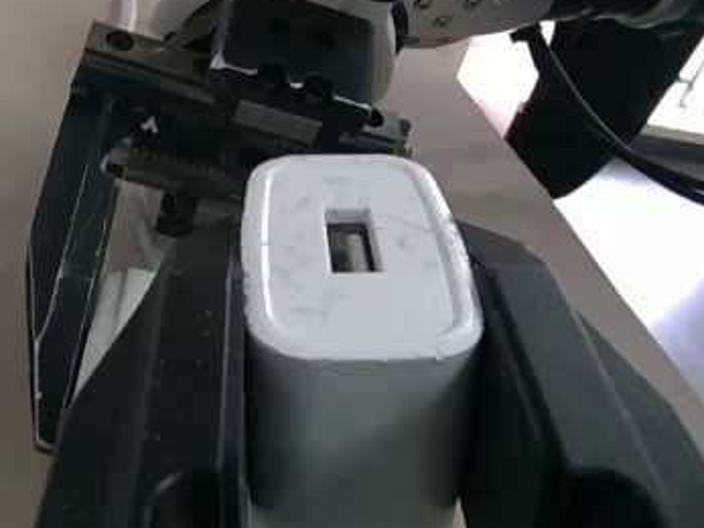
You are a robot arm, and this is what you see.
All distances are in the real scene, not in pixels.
1. How far is point (423, 285) located from point (646, 435)?
That's roughly 2.2 centimeters.
2. Between point (212, 23) and point (449, 466), how far is it?
Close to 13.2 centimeters.
3. Which is closer: point (212, 23), point (120, 368)?
Point (120, 368) is closer.
4. Under 40 centimeters from the camera, point (108, 161)? True or false?
True.
5. What's the distance from my viewpoint to point (49, 238)?
Point (49, 238) sits about 14.3 centimeters away.
6. I'd like the distance from the camera to point (423, 285).
7.7 centimeters from the camera.
7. Guess how far point (449, 466) is from the lens.
I'd say 8.0 centimeters.
